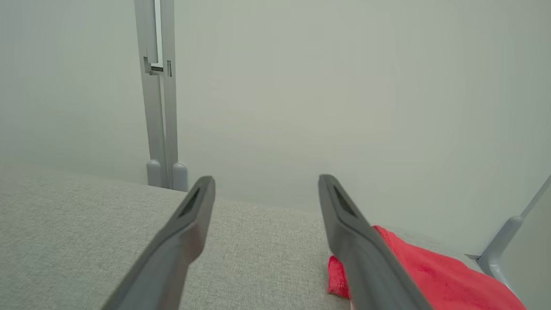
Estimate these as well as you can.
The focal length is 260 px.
Input: Need the closer of the slanted grey strut at 504,237 and the red garment at 445,288 to the camera.
Output: The red garment.
Input: Work out how far point 245,90 is from the camera's viewpoint.
Output: 596 mm.
Input: Point 230,194 closer than 1000 mm to the lens?
Output: Yes.
